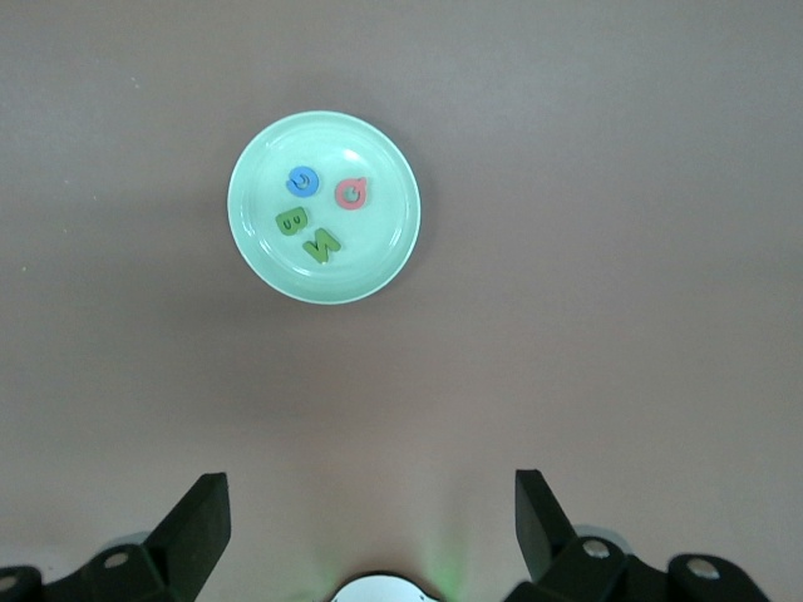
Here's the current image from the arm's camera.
Q: From the camera, how far is the green plate at (324, 201)? Reply in plain English.
A: The distance from the camera to the green plate at (324, 201) is 520 mm.
Q: Is the green plate at (324, 201) more than 400 mm wide, edge to edge? Answer yes or no.
A: No
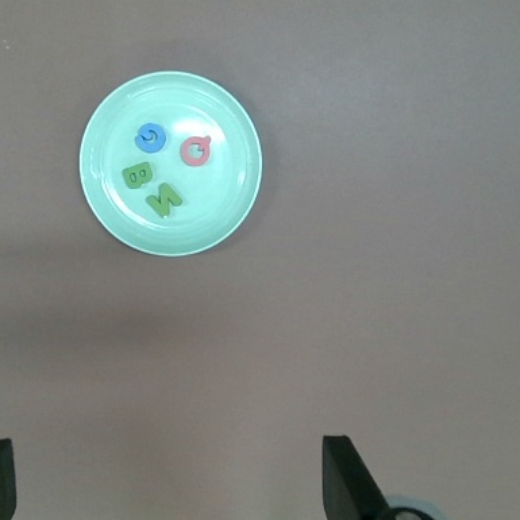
Q: From the camera, how far is the green plate at (170, 158)? Reply in plain English.
A: The distance from the camera to the green plate at (170, 158) is 588 mm.
